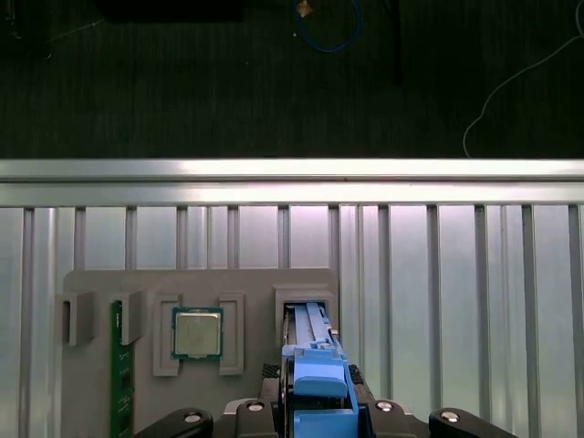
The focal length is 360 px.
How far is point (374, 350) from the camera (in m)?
0.282
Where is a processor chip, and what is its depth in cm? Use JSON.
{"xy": [197, 333], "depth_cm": 25.7}
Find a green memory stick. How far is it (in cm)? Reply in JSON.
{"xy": [115, 366], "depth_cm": 24.5}
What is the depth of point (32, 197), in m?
0.277
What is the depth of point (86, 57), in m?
1.109
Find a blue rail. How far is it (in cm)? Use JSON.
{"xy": [315, 384], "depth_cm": 11.9}
